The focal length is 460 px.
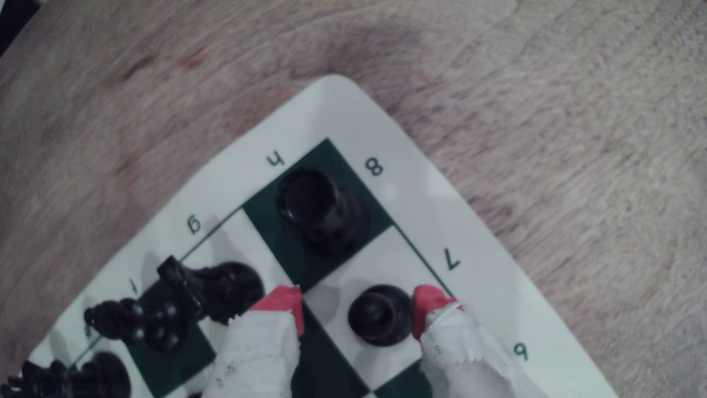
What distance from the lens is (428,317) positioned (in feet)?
0.34

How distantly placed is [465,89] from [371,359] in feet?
0.31

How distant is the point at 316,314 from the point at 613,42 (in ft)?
0.49

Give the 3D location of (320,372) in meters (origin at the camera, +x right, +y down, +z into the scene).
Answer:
(-0.016, 0.051, 0.134)

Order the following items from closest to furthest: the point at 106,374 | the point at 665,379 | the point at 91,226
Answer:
the point at 665,379, the point at 106,374, the point at 91,226

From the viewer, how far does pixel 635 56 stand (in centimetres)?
14.2

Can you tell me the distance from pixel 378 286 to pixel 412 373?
2.9 centimetres

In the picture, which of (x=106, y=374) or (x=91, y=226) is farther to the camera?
(x=91, y=226)

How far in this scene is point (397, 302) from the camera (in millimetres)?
124

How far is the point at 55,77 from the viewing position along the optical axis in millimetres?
196

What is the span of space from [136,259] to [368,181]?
0.10 metres

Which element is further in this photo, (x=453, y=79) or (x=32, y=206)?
(x=32, y=206)

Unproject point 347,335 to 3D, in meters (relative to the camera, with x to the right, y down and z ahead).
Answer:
(-0.008, 0.039, 0.136)

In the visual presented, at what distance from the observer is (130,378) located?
14.4 centimetres

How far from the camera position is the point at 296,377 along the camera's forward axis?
135mm

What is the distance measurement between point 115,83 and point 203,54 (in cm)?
5.4

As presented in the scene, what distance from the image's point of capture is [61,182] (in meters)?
0.17

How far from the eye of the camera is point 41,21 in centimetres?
22.5

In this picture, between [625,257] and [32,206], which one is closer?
[625,257]

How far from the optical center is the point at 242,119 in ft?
0.53

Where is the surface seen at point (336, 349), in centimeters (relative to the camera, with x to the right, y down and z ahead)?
(-1.1, 4.4, 13.5)

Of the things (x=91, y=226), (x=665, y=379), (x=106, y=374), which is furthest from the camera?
(x=91, y=226)

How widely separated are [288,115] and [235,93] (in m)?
0.03
